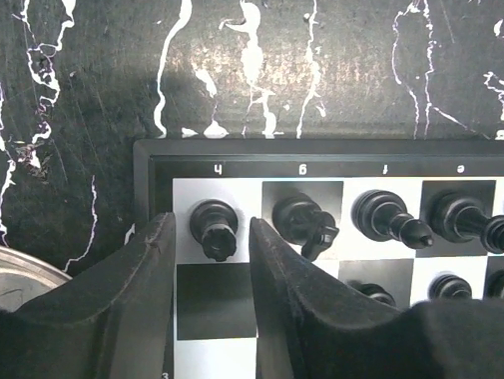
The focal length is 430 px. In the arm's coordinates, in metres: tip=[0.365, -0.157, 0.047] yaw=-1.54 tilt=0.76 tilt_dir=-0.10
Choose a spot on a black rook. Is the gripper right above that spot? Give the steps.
Black rook: at (213, 227)
Going straight down, the gripper lands at: (209, 224)
Offset right in the picture: about 0.001 m
Offset up in the picture: about -0.001 m
Picture right, in the arm's axes = (cos(yaw), sin(yaw)) = (cos(-1.54), sin(-1.54)) = (0.031, -1.000)
Picture up, in the arm's axes = (-sin(yaw), cos(yaw)) = (1.000, 0.031)
Move = offset right * picture right + offset up * picture up = 0.001 * (0.031, -1.000) + (-0.001) * (1.000, 0.031) = (-0.001, -0.001) m
Target = tip + move = (0.365, -0.157) + (-0.001, -0.001) = (0.364, -0.158) m
Distance to move = sqrt((-0.001)^2 + (-0.001)^2) = 0.001 m
Lined up (within 0.02 m)? 0.001 < 0.02, so yes
